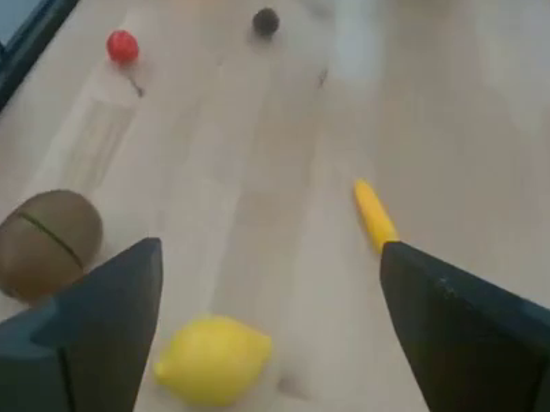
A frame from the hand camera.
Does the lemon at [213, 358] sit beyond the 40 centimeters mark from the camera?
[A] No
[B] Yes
A
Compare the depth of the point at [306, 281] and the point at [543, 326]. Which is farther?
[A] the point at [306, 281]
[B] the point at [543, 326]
A
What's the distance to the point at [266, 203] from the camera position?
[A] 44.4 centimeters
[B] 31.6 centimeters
B
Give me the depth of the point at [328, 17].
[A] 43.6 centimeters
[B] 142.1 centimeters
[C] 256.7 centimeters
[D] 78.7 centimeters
A
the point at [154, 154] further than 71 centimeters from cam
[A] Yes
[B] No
B
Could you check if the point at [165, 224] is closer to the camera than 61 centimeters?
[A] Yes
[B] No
A
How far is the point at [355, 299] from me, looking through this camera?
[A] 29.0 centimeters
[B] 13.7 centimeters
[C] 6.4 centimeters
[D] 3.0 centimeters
A
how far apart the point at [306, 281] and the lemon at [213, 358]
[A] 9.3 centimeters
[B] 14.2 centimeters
A
